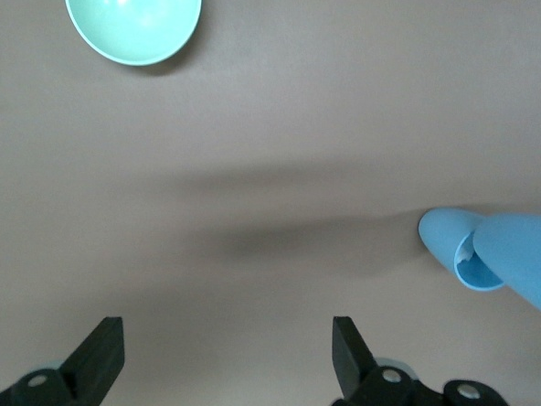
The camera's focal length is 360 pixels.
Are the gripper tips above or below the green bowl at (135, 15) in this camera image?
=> In the camera image, the gripper tips are below the green bowl at (135, 15).
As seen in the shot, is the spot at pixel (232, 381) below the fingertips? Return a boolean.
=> True.
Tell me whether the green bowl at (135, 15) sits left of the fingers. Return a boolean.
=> true
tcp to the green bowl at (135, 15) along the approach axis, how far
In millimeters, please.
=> 246 mm ahead.
